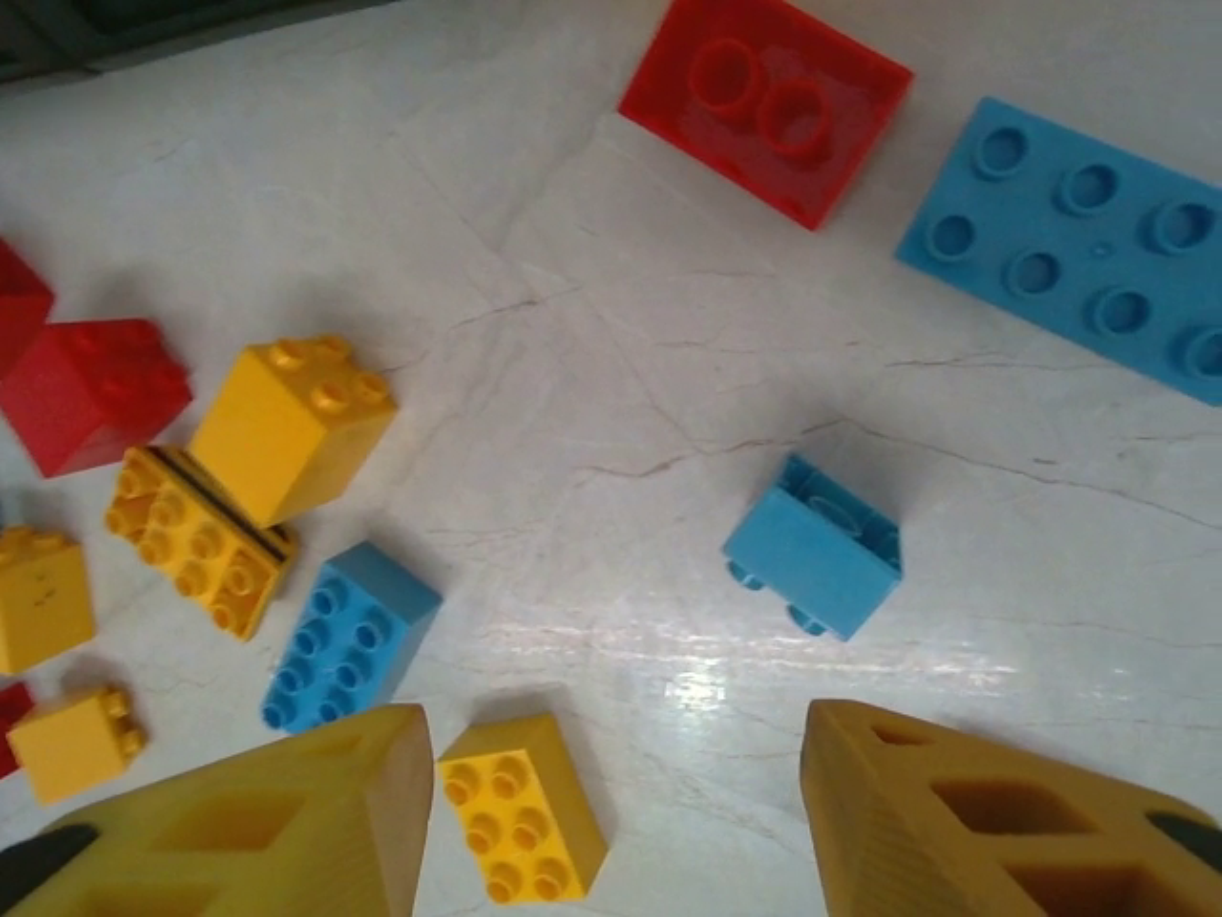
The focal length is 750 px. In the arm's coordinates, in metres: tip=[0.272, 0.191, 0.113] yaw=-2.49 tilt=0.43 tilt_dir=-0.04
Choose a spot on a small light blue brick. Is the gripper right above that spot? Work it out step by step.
Small light blue brick: pixel (812, 545)
Going straight down, the gripper lands at: (723, 566)
Gap right in the image ~ 0.018 m
Gap up in the image ~ 0.006 m
Image right, in the arm's axes = (cos(yaw), sin(yaw)) = (cos(-2.49), sin(-2.49)) = (-0.795, -0.606)
Image up, in the arm's axes = (-sin(yaw), cos(yaw)) = (0.606, -0.795)
Move = gap right * image right + gap up * image up = 0.018 * (-0.795, -0.606) + 0.006 * (0.606, -0.795) = (-0.011, -0.016) m
Goal = tip + move = (0.272, 0.191) + (-0.011, -0.016) = (0.261, 0.175) m
Length of the move = sqrt((-0.011)**2 + (-0.016)**2) = 0.019 m
Lined up (within 0.02 m)? 0.019 < 0.02, so yes
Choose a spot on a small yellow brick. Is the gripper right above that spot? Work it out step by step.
Small yellow brick: pixel (520, 805)
Going straight down, the gripper lands at: (723, 566)
Gap right in the image ~ -0.058 m
Gap up in the image ~ -0.081 m
Image right, in the arm's axes = (cos(yaw), sin(yaw)) = (cos(-2.49), sin(-2.49)) = (-0.795, -0.606)
Image up, in the arm's axes = (-sin(yaw), cos(yaw)) = (0.606, -0.795)
Move = gap right * image right + gap up * image up = -0.058 * (-0.795, -0.606) + (-0.081) * (0.606, -0.795) = (-0.003, 0.100) m
Goal = tip + move = (0.272, 0.191) + (-0.003, 0.100) = (0.269, 0.291) m
Length of the move = sqrt((-0.003)**2 + 0.100**2) = 0.100 m
Lined up (within 0.02 m)? 0.100 >= 0.02, so no
